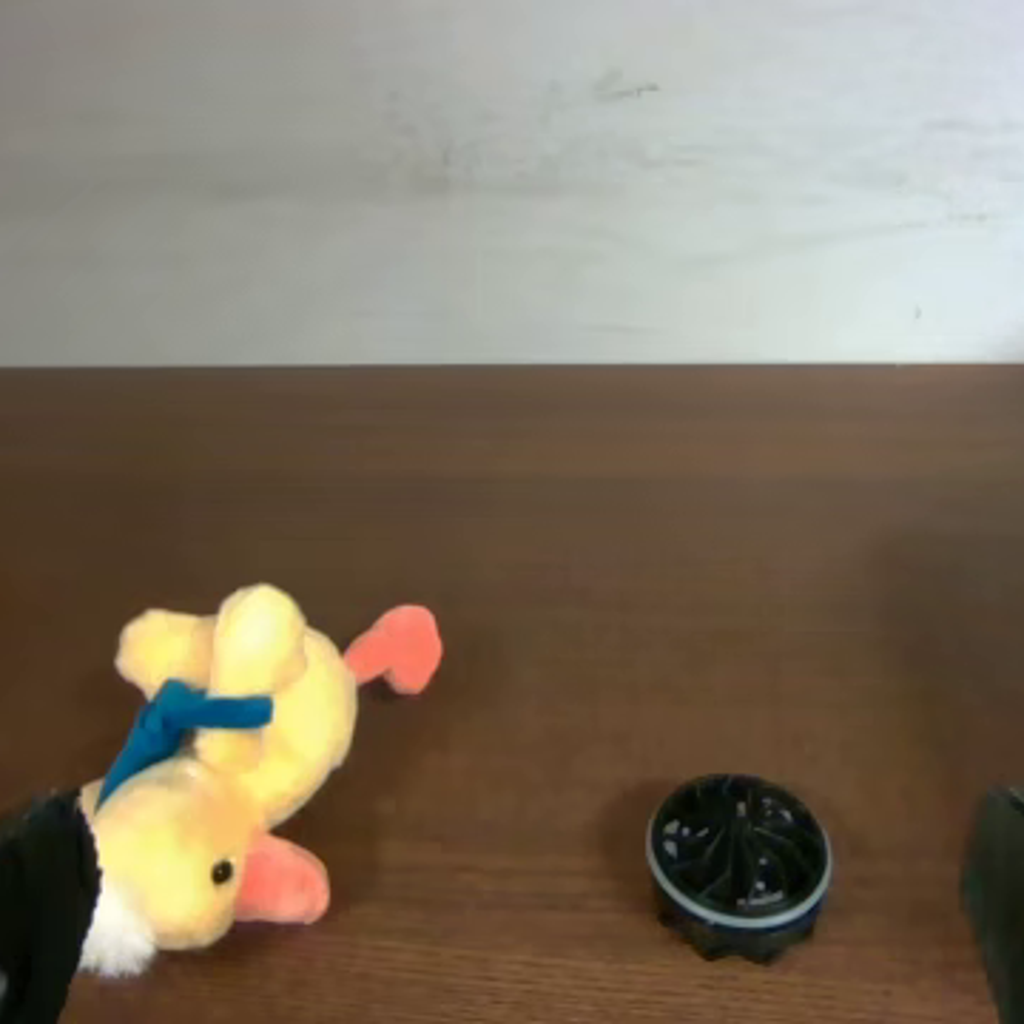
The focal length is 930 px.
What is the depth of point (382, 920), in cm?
27.7
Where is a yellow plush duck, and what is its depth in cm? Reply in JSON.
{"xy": [243, 678], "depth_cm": 27.6}
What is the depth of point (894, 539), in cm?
43.2
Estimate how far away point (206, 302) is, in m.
0.640
